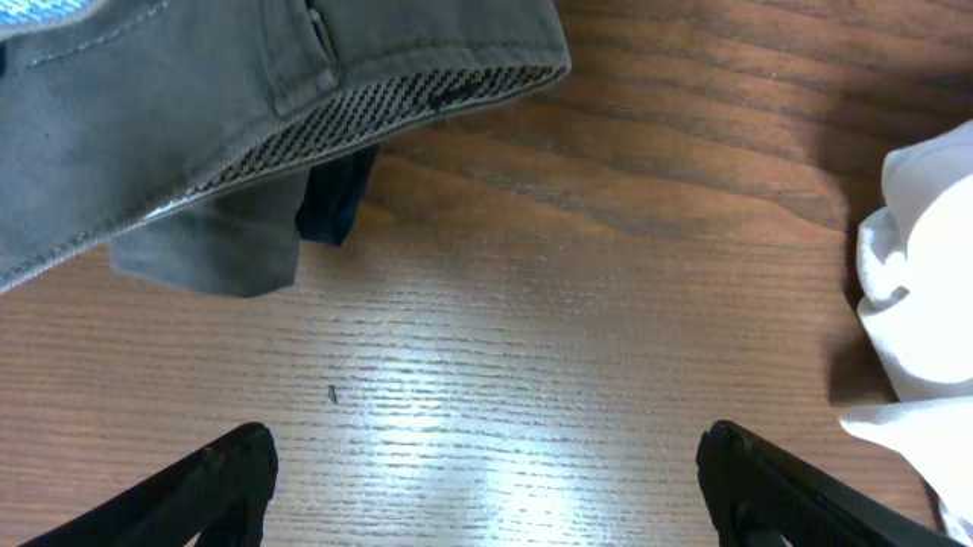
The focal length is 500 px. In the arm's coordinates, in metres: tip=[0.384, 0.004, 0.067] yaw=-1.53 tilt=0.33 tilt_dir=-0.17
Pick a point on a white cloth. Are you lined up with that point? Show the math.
White cloth: pixel (914, 236)
Spot straight below the gripper: (471, 341)
Error right in the image ≈ 0.139 m
Error up in the image ≈ 0.038 m
Image right, in the arm's axes = (cos(yaw), sin(yaw)) = (cos(-1.53), sin(-1.53)) = (0.041, -0.999)
Image up, in the arm's axes = (-sin(yaw), cos(yaw)) = (0.999, 0.041)
Move = error right × image right + error up × image up = 0.139 × (0.041, -0.999) + 0.038 × (0.999, 0.041) = (0.044, -0.137) m
New position = tip + move = (0.384, 0.004) + (0.044, -0.137) = (0.428, -0.133) m
Length of the move = √(0.044² + (-0.137)²) = 0.144 m
Lined up (within 0.02 m)? 0.144 ≥ 0.02, so no
